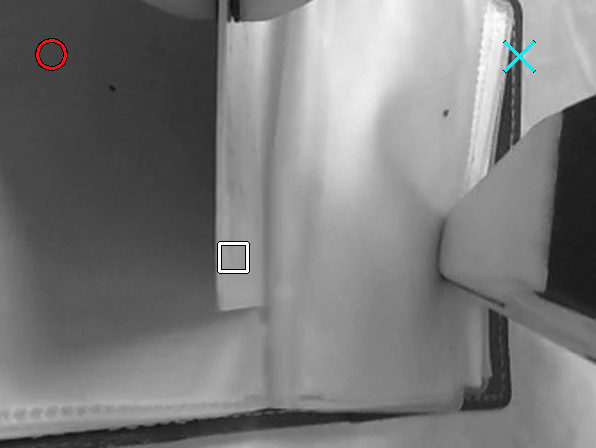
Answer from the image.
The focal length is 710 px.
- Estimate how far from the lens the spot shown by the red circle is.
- Close to 3.9 inches.
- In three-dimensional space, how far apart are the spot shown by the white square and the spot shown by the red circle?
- About 1.7 inches, straight-line.
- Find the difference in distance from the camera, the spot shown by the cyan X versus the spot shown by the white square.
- The spot shown by the cyan X sits 3.3 inches further back.
